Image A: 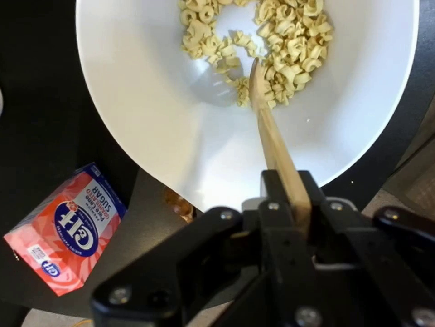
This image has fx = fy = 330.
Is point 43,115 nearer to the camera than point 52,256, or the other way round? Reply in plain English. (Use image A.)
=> Of point 43,115 and point 52,256, the one nearer the lens is point 52,256.
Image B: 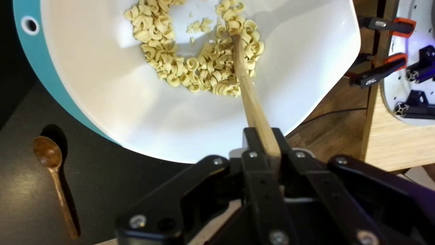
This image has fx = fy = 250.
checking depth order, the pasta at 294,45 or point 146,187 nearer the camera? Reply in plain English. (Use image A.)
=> Between point 146,187 and the pasta at 294,45, the nearer to the camera turns out to be the pasta at 294,45.
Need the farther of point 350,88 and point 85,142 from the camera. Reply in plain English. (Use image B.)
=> Of the pair point 350,88 and point 85,142, the one farther out is point 350,88.
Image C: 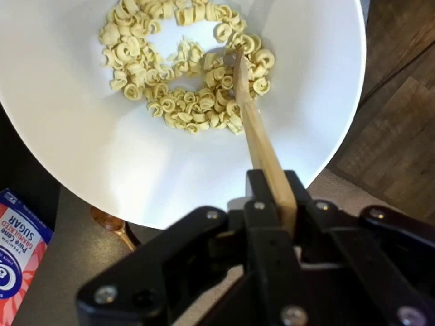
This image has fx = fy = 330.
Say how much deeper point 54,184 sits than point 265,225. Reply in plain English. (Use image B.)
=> The extra depth of point 54,184 over point 265,225 is 366 mm.
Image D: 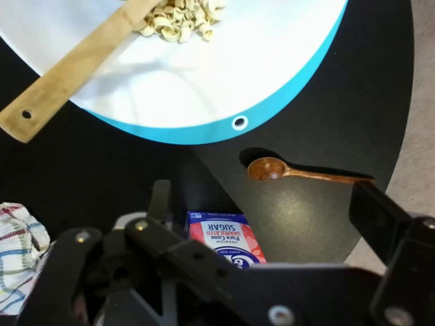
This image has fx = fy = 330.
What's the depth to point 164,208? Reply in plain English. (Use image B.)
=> Relative to the camera, point 164,208 sits at a depth of 91 mm.
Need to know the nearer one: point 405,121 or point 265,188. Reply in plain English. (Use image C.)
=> Looking at point 405,121 and point 265,188, the camera sits closer to point 265,188.
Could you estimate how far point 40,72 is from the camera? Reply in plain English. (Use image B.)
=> Relative to the camera, point 40,72 sits at a depth of 227 mm.
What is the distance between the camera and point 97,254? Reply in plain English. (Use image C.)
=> Point 97,254 has a depth from the camera of 534 mm.
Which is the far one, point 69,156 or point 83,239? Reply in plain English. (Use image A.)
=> Depth comparison of point 69,156 and point 83,239: the farther is point 69,156.
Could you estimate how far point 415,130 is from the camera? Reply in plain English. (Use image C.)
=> The photo places point 415,130 at a depth of 1361 mm.
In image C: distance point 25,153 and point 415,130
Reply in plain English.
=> The straight-line distance between point 25,153 and point 415,130 is 1408 mm.
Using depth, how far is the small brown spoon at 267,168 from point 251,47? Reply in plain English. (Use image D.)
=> The 3D distance between the small brown spoon at 267,168 and point 251,47 comes to 210 mm.
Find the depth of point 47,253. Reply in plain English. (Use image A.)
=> Point 47,253 sits 384 mm from the camera.
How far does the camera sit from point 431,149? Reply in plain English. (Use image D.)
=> The distance from the camera to point 431,149 is 1534 mm.
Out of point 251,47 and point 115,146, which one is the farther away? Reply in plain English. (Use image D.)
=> As for point 251,47 and point 115,146, the farther away is point 115,146.
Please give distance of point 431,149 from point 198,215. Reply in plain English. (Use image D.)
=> distance from point 431,149 to point 198,215 is roughly 1417 mm
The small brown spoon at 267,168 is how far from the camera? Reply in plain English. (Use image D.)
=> Measured from the camera, the small brown spoon at 267,168 is 500 mm away.
